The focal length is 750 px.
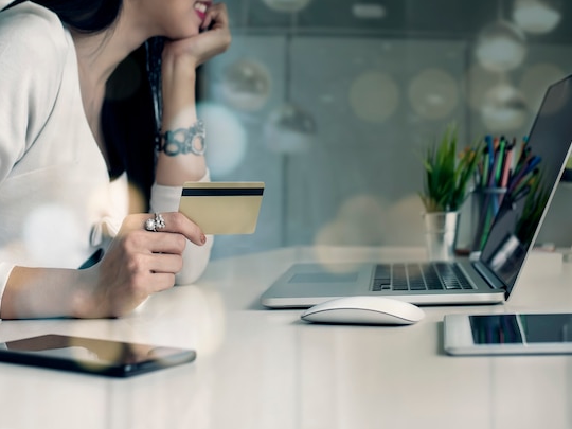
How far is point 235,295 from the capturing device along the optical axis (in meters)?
1.19

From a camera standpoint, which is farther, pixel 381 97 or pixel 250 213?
pixel 381 97

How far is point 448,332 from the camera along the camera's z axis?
75cm

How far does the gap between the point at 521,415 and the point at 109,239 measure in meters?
0.97

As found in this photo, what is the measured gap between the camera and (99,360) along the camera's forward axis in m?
0.62

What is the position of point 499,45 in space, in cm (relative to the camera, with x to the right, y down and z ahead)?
(109, -87, 384)

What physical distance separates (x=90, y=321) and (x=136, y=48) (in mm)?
805

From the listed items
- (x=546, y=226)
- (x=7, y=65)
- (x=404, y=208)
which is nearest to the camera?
(x=7, y=65)

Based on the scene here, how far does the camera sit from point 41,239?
4.01ft

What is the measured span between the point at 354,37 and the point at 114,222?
275 cm

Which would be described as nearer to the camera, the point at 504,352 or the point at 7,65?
the point at 504,352

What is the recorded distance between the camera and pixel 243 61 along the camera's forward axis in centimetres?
393

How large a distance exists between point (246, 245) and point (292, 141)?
2.04 ft

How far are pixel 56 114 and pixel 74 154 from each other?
0.27ft

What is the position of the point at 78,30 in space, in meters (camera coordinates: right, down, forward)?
(-0.38, -0.34, 1.36)

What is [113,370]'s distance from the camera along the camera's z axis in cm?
59

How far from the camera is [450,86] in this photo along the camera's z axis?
12.6 feet

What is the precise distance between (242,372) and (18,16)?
30.2 inches

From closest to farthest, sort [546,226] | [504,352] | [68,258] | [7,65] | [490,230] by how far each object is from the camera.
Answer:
[504,352], [7,65], [68,258], [490,230], [546,226]

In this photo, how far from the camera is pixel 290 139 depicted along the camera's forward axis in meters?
3.89

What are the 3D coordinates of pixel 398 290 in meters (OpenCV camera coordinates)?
(0.16, 0.11, 1.07)

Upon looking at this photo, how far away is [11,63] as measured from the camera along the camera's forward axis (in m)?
1.06

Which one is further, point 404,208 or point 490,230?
point 404,208
